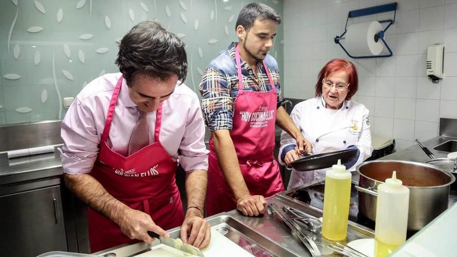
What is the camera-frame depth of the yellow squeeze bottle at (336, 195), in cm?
88.1
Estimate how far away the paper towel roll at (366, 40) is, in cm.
258.4
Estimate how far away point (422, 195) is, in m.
0.952
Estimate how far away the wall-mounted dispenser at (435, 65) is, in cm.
233.8
